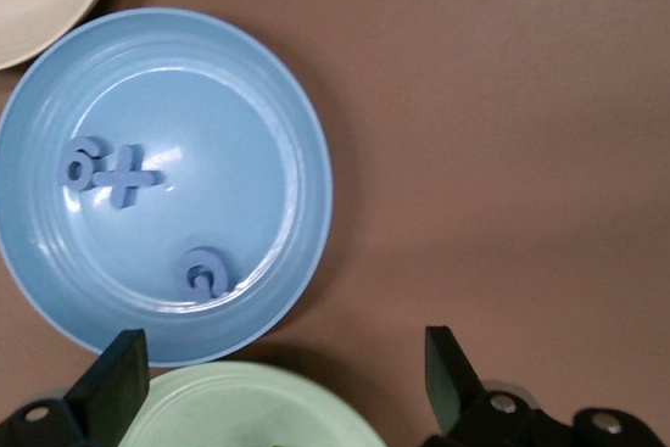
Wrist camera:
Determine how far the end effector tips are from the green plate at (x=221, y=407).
6 inches
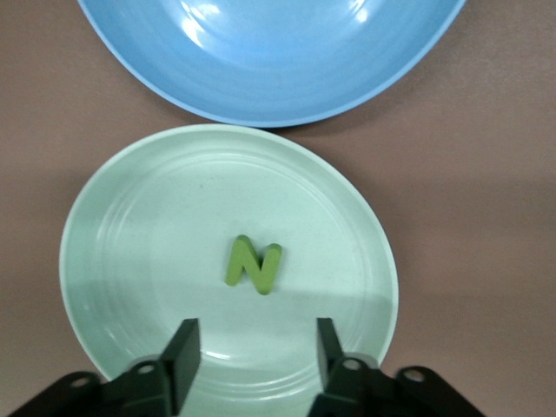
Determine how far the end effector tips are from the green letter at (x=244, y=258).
2 inches
